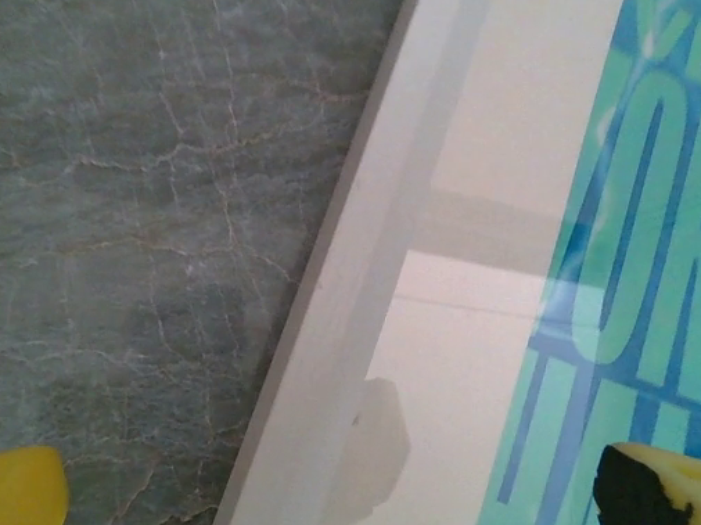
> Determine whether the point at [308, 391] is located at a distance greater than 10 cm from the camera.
yes
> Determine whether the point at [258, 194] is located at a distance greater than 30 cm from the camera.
no
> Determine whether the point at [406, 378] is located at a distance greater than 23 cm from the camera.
no
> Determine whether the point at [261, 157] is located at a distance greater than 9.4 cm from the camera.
yes
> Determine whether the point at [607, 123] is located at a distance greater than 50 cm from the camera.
no
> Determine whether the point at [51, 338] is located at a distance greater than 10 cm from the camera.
yes
